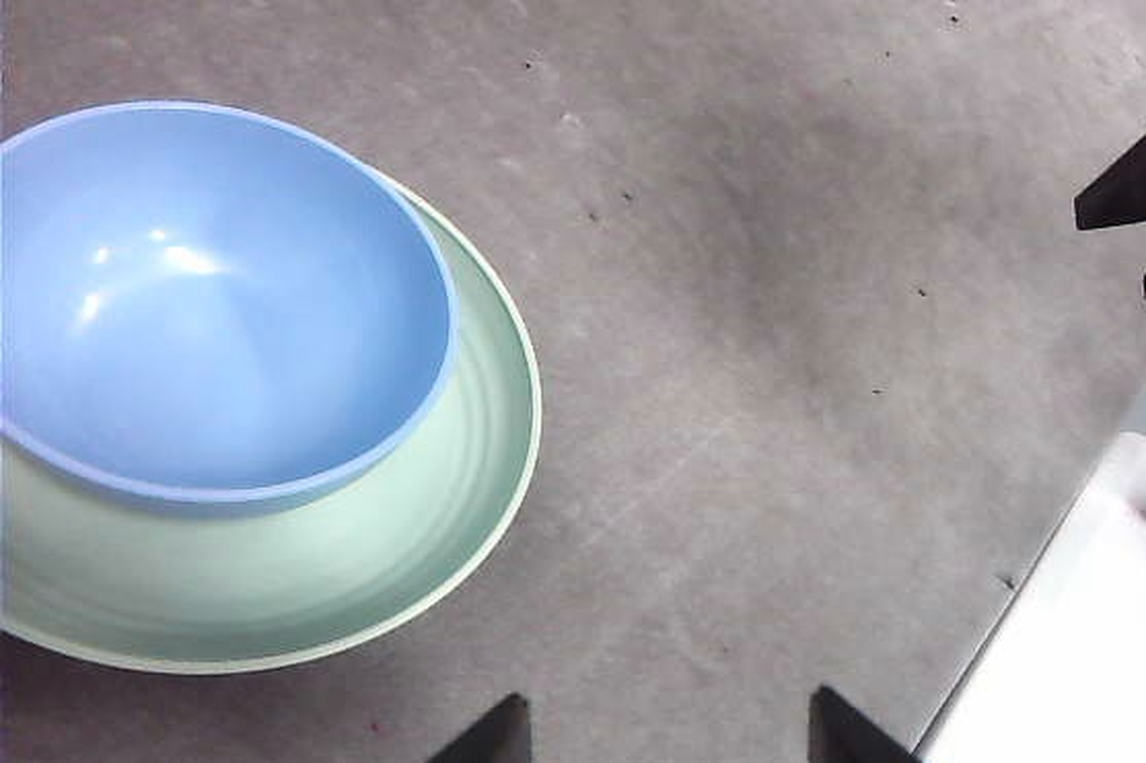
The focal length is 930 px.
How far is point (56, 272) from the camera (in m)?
0.265
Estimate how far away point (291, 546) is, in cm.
27.4
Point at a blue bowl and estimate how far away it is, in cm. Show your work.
Location: (208, 299)
Edge pixels: (228, 107), (228, 513)
Size in the image = 513 - 107 = 406 px
True size ~ 11.9 cm
Depth = focal length * true size / size in the image = 930 * 11.9 / 406 = 27.3 cm
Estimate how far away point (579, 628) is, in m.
0.333
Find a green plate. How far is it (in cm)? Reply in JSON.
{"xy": [443, 515], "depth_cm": 30.0}
